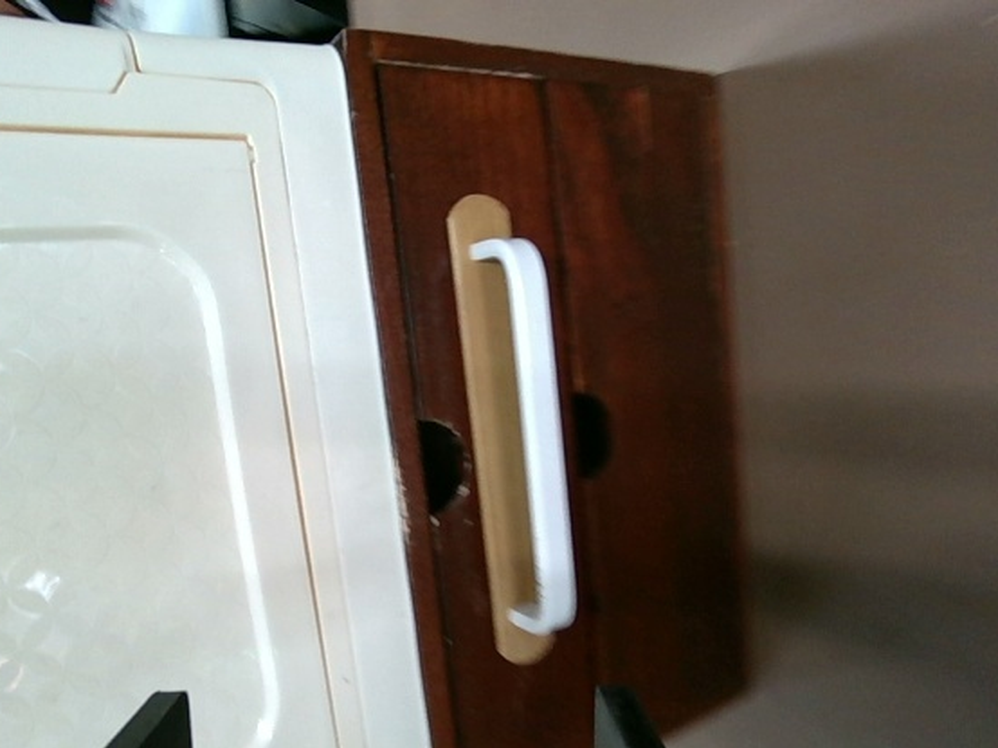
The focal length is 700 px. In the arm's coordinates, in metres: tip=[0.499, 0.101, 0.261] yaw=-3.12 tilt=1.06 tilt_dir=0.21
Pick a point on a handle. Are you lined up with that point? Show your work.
Handle: at (534, 435)
Where the gripper would land, going straight down: (956, 461)
Error right in the picture ≈ -0.084 m
Error up in the picture ≈ 0.015 m
Picture right, in the arm's axes = (cos(yaw), sin(yaw)) = (cos(-3.12), sin(-3.12)) = (-1.000, -0.022)
Picture up, in the arm's axes = (-sin(yaw), cos(yaw)) = (0.022, -1.000)
Move = error right × picture right + error up × picture up = -0.084 × (-1.000, -0.022) + 0.015 × (0.022, -1.000) = (0.084, -0.013) m
Goal = tip + move = (0.499, 0.101) + (0.084, -0.013) = (0.583, 0.088) m
Distance to move = √(0.084² + (-0.013)²) = 0.085 m
Lined up (within 0.02 m)? 0.085 ≥ 0.02, so no
